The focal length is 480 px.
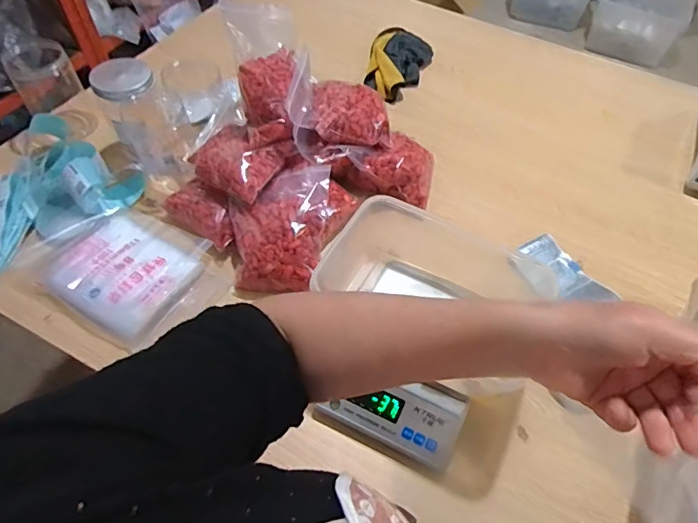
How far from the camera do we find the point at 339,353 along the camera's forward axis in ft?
1.062

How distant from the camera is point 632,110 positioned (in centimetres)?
105.8

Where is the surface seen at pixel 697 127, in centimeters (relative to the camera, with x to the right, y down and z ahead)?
(74.7, -28.8, 99.6)

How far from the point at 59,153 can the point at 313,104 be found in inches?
17.14

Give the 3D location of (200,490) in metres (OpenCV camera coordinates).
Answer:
(-0.065, 0.102, 0.213)

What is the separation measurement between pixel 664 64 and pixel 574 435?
2428 millimetres

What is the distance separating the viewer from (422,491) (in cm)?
59.2

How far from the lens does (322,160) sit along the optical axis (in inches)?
32.14

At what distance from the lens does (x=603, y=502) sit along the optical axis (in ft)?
1.884

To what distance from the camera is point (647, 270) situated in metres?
0.791

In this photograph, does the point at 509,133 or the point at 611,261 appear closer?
the point at 611,261

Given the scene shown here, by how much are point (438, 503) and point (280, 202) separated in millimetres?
477

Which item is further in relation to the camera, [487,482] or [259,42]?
[259,42]

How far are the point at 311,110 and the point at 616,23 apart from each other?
222.9 centimetres

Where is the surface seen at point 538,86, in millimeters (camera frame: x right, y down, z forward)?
(448, -413, 1115)

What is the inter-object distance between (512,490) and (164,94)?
82.0 cm

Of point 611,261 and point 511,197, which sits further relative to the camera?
point 511,197

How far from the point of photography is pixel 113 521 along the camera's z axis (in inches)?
7.05

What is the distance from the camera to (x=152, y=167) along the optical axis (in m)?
0.832

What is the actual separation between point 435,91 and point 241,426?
96.3 centimetres

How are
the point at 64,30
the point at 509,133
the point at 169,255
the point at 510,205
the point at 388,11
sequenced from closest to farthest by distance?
the point at 169,255 < the point at 510,205 < the point at 509,133 < the point at 388,11 < the point at 64,30

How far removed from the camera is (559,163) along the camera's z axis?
991mm

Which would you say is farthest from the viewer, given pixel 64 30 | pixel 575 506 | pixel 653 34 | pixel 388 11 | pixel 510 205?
pixel 653 34
